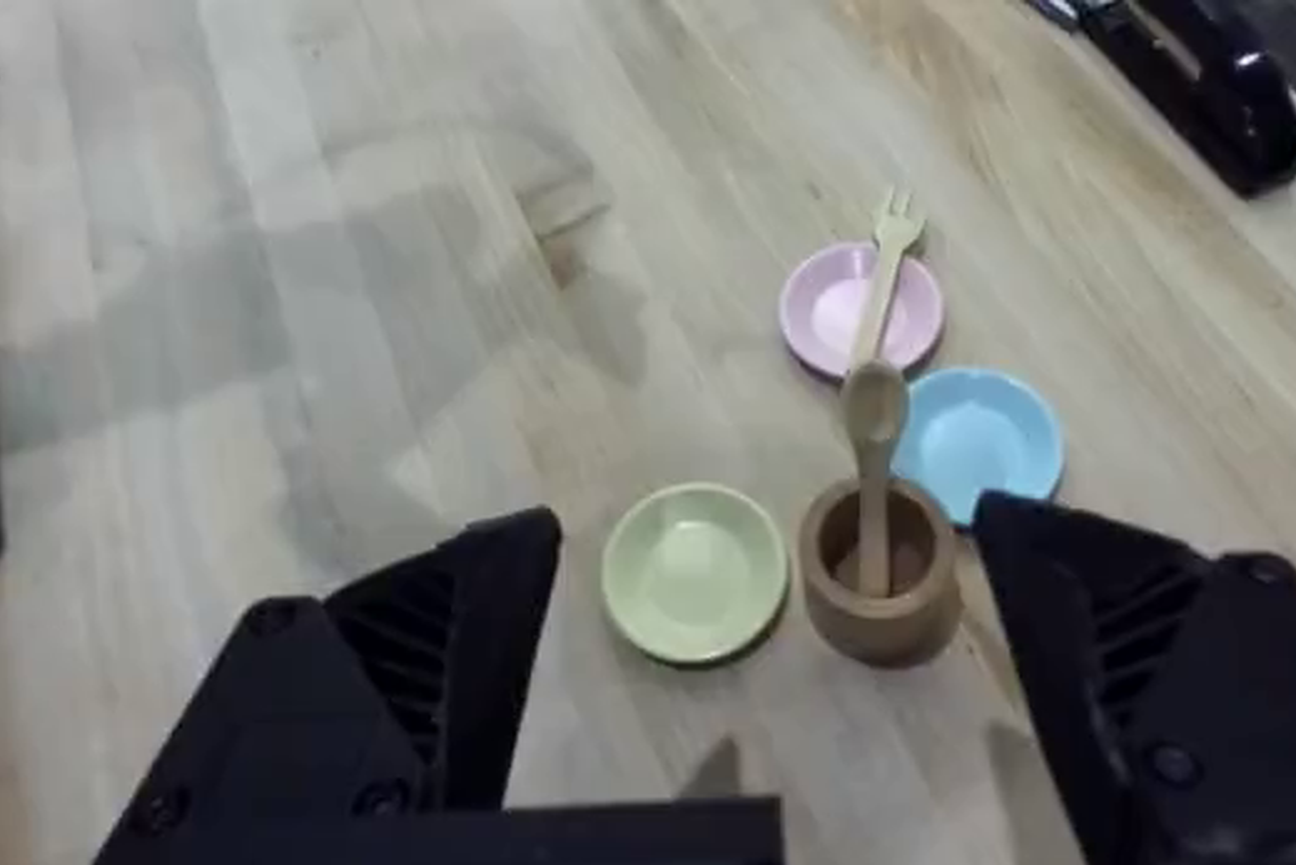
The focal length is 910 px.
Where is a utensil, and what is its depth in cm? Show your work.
Position in the image: (876, 397)
Endpoints: (874, 362), (874, 594)
Size in pixels = 594 - 362 = 232 px
Real size: about 8.7 cm
Depth = focal length * real size / size in pixels = 910 * 8.7 / 232 = 34.1 cm
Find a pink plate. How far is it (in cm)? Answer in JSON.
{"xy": [831, 282], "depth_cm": 45.5}
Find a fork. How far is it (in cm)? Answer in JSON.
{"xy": [903, 225], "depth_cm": 45.3}
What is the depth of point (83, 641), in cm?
40.8
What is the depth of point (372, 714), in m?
0.131
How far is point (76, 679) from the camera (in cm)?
40.0
